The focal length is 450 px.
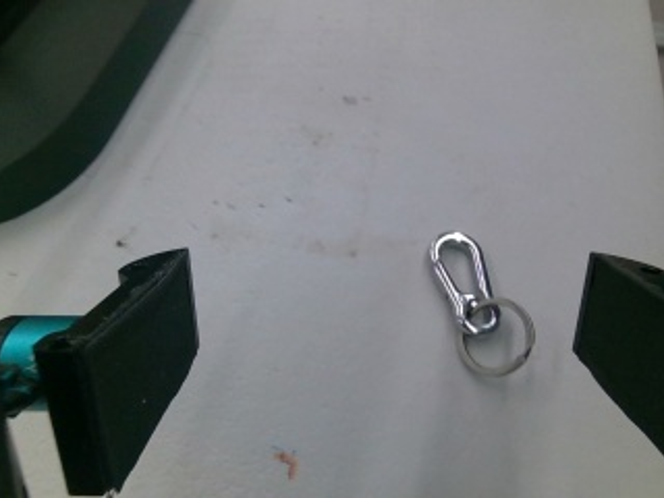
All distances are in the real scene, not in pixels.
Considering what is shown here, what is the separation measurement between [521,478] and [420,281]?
8.3 cm

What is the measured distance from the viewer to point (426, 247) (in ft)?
0.674

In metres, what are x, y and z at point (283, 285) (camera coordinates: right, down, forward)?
(-0.022, 0.017, 0.207)

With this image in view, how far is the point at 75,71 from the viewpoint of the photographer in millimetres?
308

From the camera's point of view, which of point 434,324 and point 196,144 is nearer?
point 434,324

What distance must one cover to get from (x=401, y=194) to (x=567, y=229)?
7.7 centimetres

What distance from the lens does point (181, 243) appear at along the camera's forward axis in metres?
0.226

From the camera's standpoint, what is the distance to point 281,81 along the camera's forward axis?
275mm

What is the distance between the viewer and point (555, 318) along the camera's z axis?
182mm

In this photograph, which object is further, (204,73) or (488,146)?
(204,73)

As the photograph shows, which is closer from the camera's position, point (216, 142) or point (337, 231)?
point (337, 231)

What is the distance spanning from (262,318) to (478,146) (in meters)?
0.138

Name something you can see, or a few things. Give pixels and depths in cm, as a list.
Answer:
- clip [476,301]: 18.6 cm

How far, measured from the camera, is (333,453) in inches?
6.66

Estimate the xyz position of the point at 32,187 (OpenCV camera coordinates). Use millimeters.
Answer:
(-161, -33, 243)

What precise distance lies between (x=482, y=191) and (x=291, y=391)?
0.419 feet

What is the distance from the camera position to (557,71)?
0.248 metres

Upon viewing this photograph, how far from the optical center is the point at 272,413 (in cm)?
17.9
